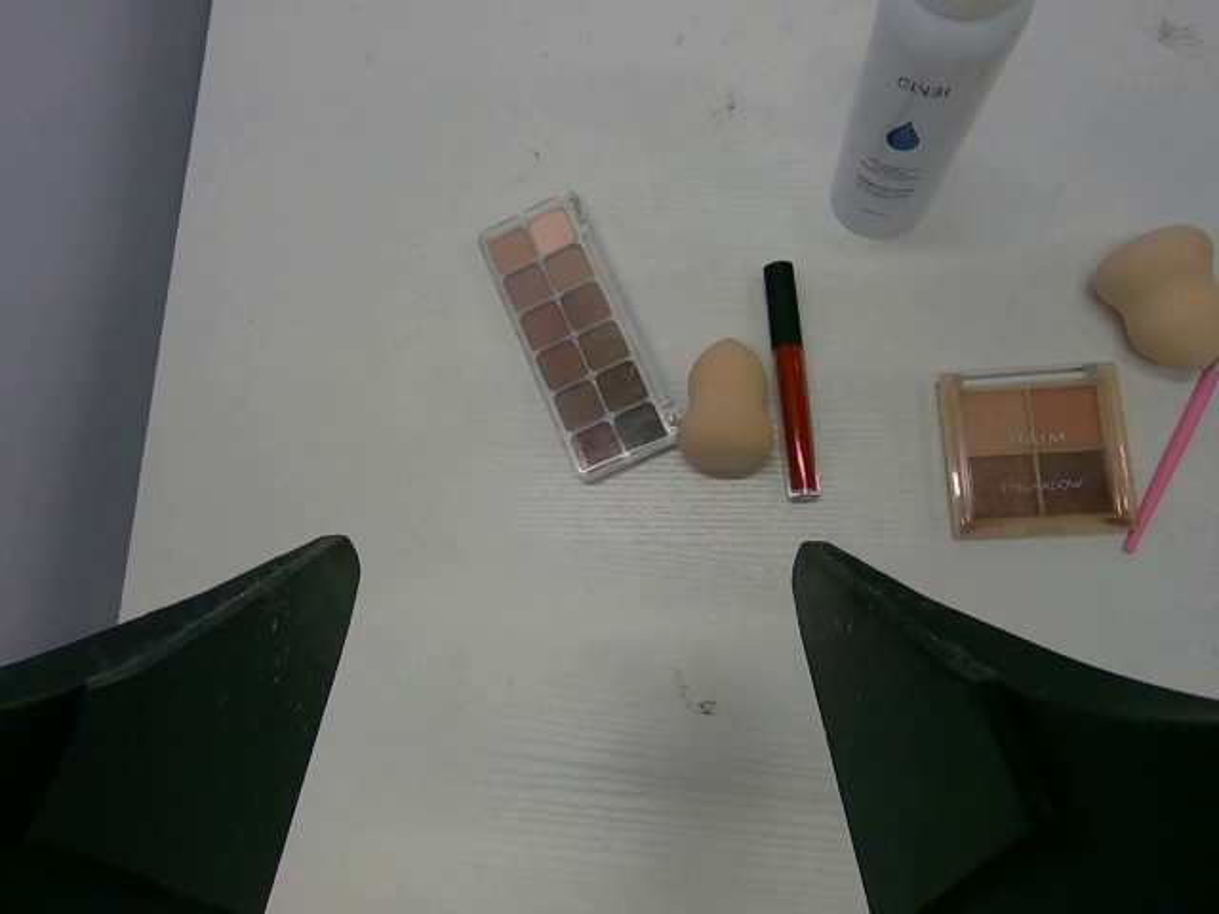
To pick up the long eyeshadow palette at column 612, row 408, how wide is it across (inches)?
Answer: The span of the long eyeshadow palette at column 612, row 408 from edge to edge is 2.0 in.
Compare the depth of the long eyeshadow palette at column 612, row 408 and the white bottle at column 938, row 52; which is closer to the camera?
Answer: Looking at the long eyeshadow palette at column 612, row 408 and the white bottle at column 938, row 52, what sits nearer the lens is the white bottle.
From where this photo was taken, how far away is the red lip tube at column 781, row 275 (inches)?
Answer: The camera is separated from the red lip tube at column 781, row 275 by 12.6 in.
